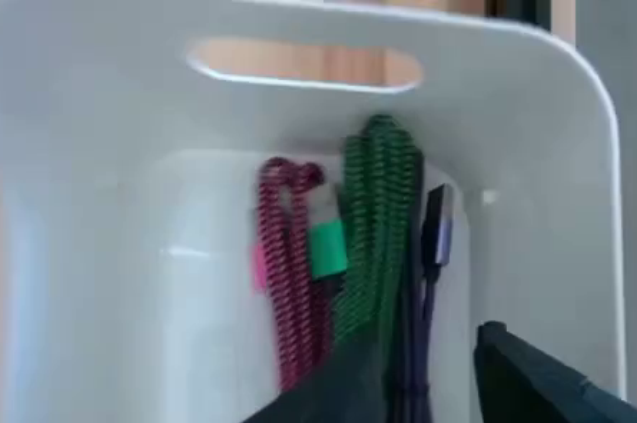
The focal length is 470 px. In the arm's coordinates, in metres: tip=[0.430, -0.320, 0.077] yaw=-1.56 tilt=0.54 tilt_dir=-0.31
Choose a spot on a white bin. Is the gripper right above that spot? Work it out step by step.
White bin: pixel (173, 315)
Where the gripper would land: (391, 336)
Offset right in the image ≈ -0.077 m
Offset up in the image ≈ 0.007 m
Image right, in the arm's axes = (cos(yaw), sin(yaw)) = (cos(-1.56), sin(-1.56)) = (0.011, -1.000)
Image up, in the arm's axes = (-sin(yaw), cos(yaw)) = (1.000, 0.011)
Move = offset right · image right + offset up · image up = -0.077 · (0.011, -1.000) + 0.007 · (1.000, 0.011) = (0.006, 0.077) m
Goal = tip + move = (0.430, -0.320) + (0.006, 0.077) = (0.436, -0.243) m
Distance to move = √(0.006² + 0.077²) = 0.077 m
Lined up (within 0.02 m)? 0.077 ≥ 0.02, so no
